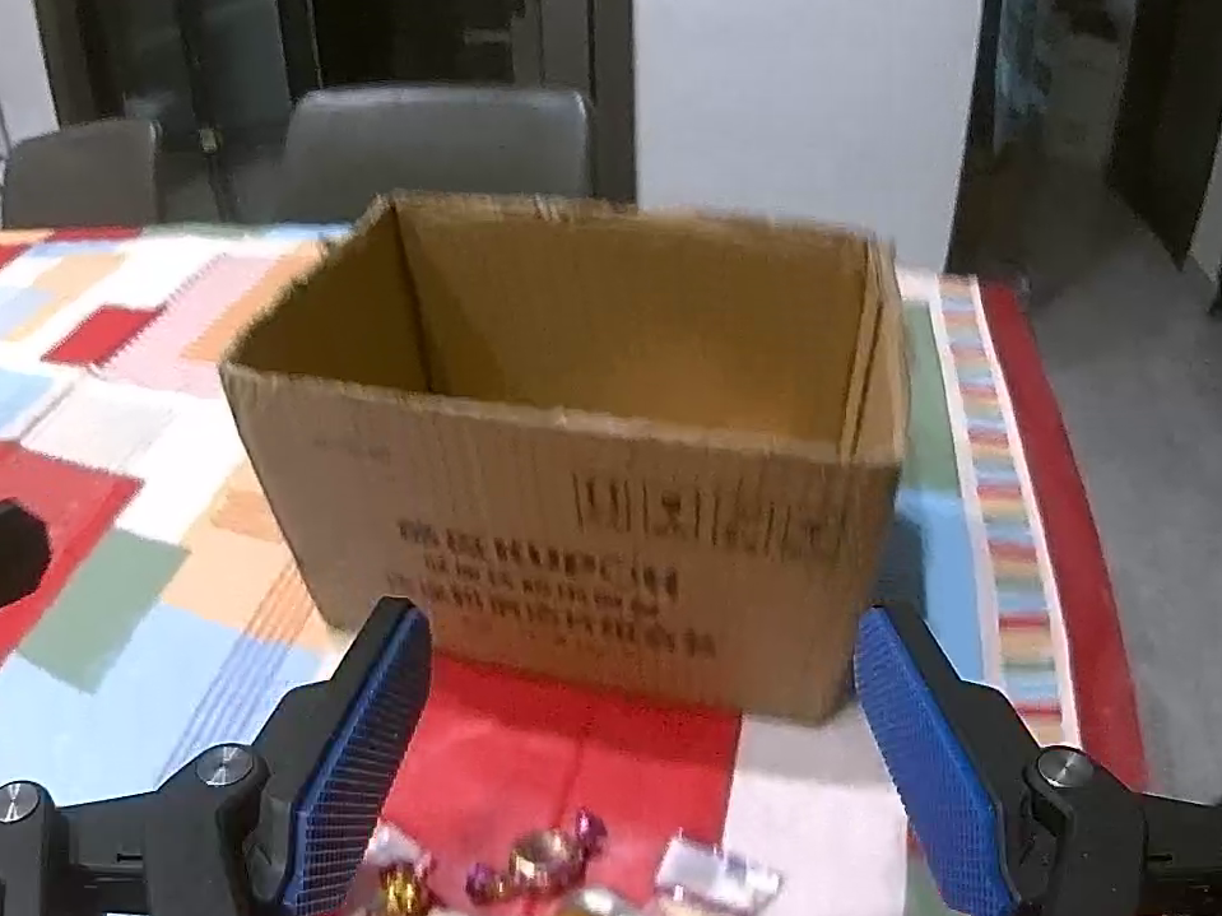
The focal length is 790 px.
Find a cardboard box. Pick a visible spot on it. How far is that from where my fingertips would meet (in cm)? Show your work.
Where the fingertips would meet: at (650, 613), depth ≈ 12.9 cm
Cardboard box: at (600, 435), depth ≈ 22.2 cm
Ahead = object depth − fingertip depth = 22.2 − 12.9 = 9.3 cm
Right of the fingertips ≈ -1.3 cm
Down from the fingertips ≈ -2.6 cm
Distance = √(ahead² + right² + down²) = √(9.3² + (-1.3)² + (-2.6)²) = 9.7 cm
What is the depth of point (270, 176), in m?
1.731
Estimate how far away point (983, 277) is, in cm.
166.3
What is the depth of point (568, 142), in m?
0.705
